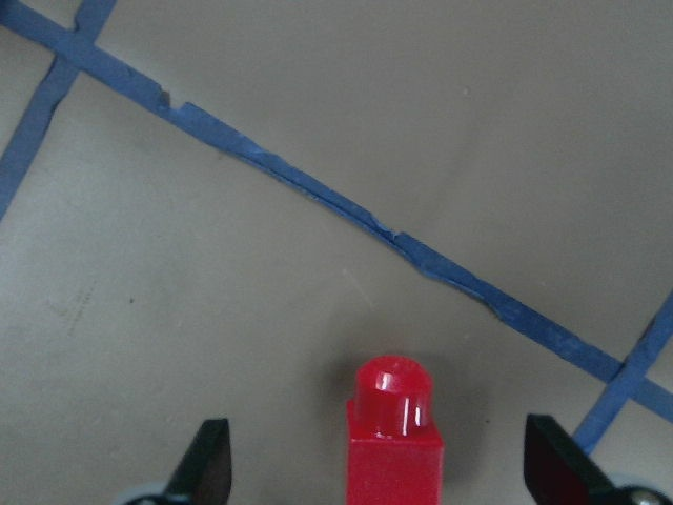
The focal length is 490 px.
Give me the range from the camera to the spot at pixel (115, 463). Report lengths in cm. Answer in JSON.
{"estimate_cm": 18.9}
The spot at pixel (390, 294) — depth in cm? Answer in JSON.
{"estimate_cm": 18.2}
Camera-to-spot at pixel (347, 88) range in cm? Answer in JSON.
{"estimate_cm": 17.3}
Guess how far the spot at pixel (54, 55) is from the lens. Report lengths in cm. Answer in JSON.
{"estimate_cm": 17.0}
